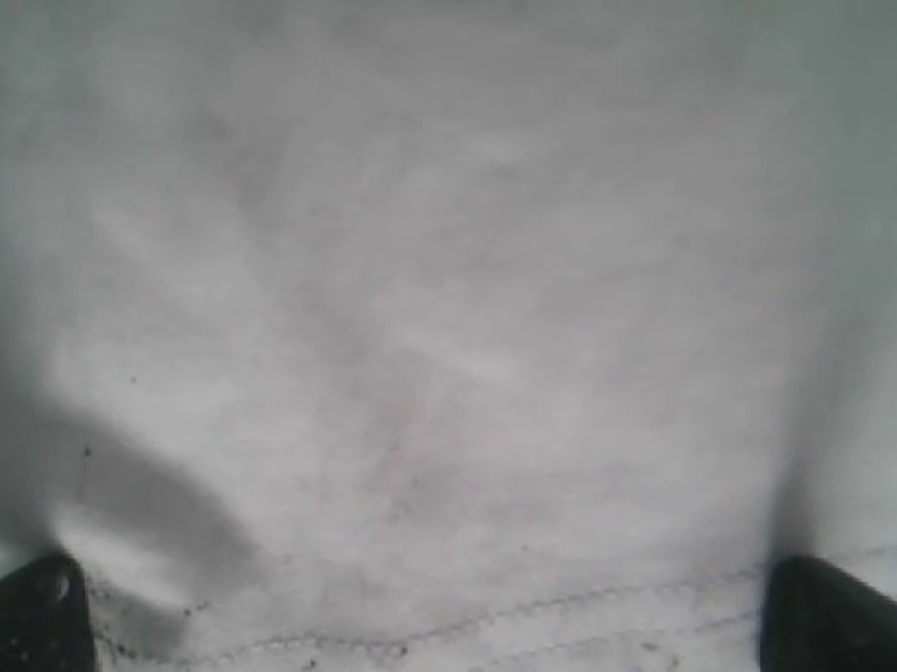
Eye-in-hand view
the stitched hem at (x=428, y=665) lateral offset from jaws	Left by 0.001 m.
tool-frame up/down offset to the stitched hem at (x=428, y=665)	Down by 0.009 m.
